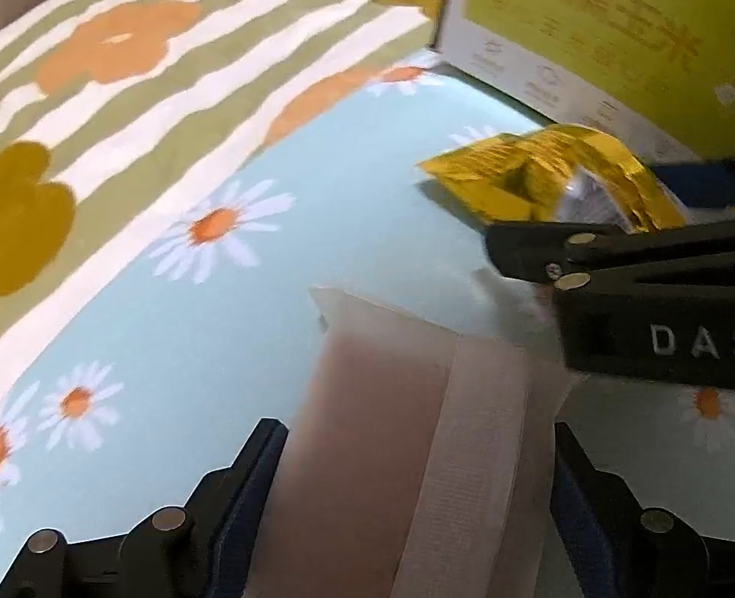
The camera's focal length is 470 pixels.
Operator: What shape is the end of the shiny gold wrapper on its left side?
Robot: It narrows to a pointed, roughly triangular tip.
Operator: Does the spot at (x=559, y=181) lie farther from the camera than point (x=561, y=597)?
Robot: yep
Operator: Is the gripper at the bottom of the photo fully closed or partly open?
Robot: Partly open, around a packet
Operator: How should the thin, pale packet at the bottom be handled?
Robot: Gently, without squeezing hard
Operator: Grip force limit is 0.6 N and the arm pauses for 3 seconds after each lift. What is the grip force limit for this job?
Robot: The grip force limit is 0.6 N.
Operator: How far off is the yellow-green cardboard box at (x=642, y=29) from whoever took this picture, in cm? Just the number.
Robot: 15.2
